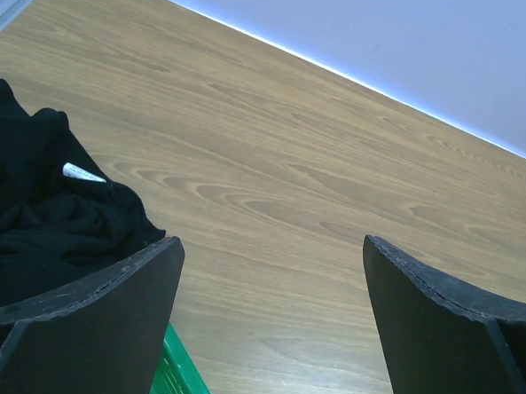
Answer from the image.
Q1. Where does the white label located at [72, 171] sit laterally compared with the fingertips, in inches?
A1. Left: 6 in.

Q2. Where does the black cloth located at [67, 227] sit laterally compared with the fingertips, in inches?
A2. Left: 5 in.

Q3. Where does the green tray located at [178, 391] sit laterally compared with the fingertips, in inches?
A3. Left: 3 in.

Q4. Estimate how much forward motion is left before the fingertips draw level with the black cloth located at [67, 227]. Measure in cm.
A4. 4 cm.

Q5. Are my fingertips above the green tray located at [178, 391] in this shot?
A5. Yes.

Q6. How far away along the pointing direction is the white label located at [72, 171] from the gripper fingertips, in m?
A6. 0.10 m.

